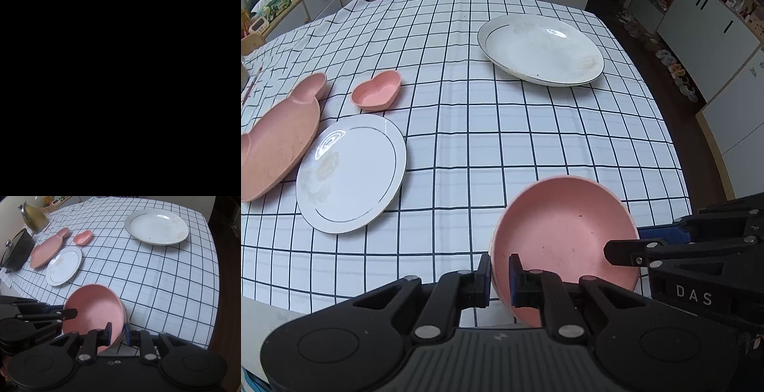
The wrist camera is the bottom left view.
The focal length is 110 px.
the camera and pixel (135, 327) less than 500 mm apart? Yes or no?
yes
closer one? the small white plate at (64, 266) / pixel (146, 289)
pixel (146, 289)
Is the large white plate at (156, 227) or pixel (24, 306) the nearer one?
pixel (24, 306)
